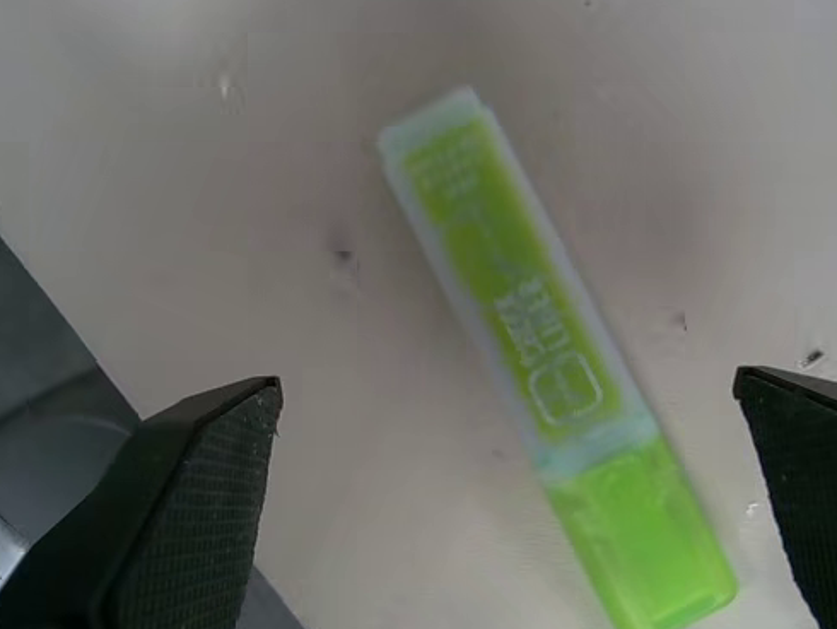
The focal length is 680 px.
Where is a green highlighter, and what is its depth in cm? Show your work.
Location: (554, 361)
Opposite edges: (426, 107), (687, 625)
Apparent size = sqrt((687 - 426)^2 + (625 - 107)^2) = 580 px
Actual size ≈ 11.6 cm
Depth = focal length * actual size / apparent size = 680 * 11.6 / 580 = 13.6 cm
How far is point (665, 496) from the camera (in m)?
0.131
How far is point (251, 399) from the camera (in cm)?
9.1
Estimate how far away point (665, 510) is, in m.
0.131
